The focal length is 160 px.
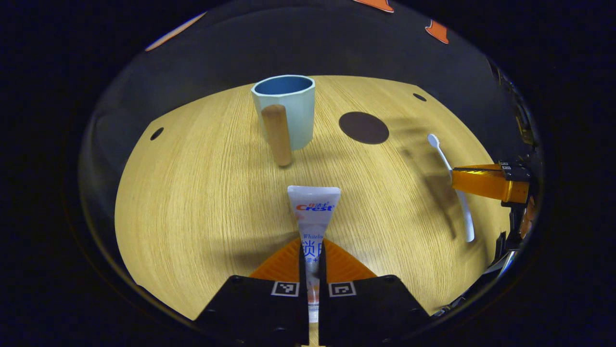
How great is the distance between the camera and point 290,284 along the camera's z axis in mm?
65

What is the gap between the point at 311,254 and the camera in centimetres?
11.1

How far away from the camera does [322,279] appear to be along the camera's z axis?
0.075 metres

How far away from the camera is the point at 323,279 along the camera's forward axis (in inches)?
2.94

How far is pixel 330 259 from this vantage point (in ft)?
0.329

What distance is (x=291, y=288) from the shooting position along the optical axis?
6.1cm

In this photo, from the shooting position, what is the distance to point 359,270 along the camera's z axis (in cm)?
8.1

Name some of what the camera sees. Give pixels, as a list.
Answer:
- toothpaste [314, 212]

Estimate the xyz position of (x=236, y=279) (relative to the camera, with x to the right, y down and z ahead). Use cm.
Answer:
(-4.1, 6.7, 6.2)

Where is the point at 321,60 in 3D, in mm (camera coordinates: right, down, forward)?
(45, -417, 355)

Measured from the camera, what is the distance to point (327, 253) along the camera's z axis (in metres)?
0.110
